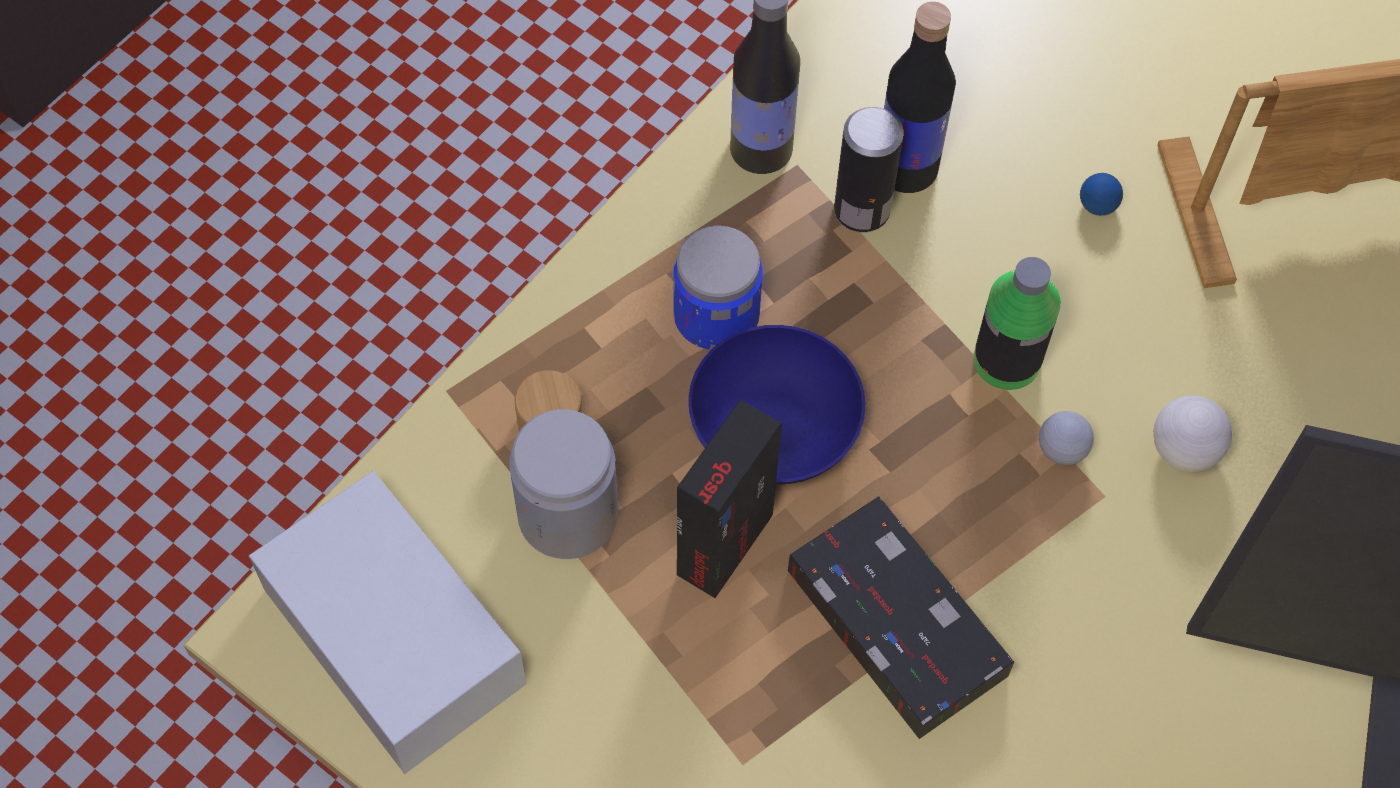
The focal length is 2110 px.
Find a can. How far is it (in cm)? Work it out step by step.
Pixel: (868, 169)
Edges: (839, 164), (896, 174)
Span in pixels = sqrt((896 - 839)^2 + (174 - 164)^2) = 58 px
Actual span ≈ 5.2 cm
Distance = focal length * actual span / span in pixels = 2110 * 5.2 / 58 = 189.2 cm
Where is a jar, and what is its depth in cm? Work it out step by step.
Pixel: (564, 484)
Edges: (513, 491), (615, 476)
Span in pixels = sqrt((615 - 513)^2 + (491 - 476)^2) = 103 px
Actual span ≈ 8.4 cm
Distance = focal length * actual span / span in pixels = 2110 * 8.4 / 103 = 172.1 cm
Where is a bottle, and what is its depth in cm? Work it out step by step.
Pixel: (922, 98)
Edges: (886, 90), (951, 103)
Span in pixels = sqrt((951 - 886)^2 + (103 - 90)^2) = 66 px
Actual span ≈ 5.9 cm
Distance = focal length * actual span / span in pixels = 2110 * 5.9 / 66 = 188.6 cm
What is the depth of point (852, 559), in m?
1.77
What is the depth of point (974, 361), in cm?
190.0
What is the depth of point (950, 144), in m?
2.01
